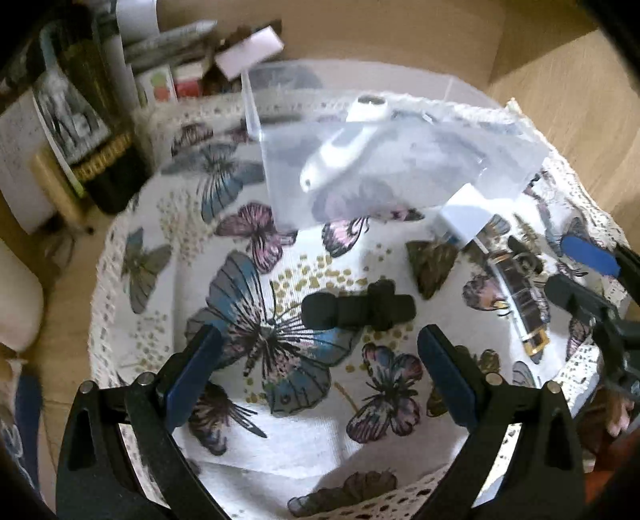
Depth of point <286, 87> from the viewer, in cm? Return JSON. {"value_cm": 20.9}
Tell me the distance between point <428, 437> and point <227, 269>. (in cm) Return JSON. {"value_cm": 14.5}
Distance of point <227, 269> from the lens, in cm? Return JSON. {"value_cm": 13.6}
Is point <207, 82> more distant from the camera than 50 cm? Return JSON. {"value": false}
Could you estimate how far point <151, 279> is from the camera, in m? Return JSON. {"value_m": 0.129}
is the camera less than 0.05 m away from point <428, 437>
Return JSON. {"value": false}
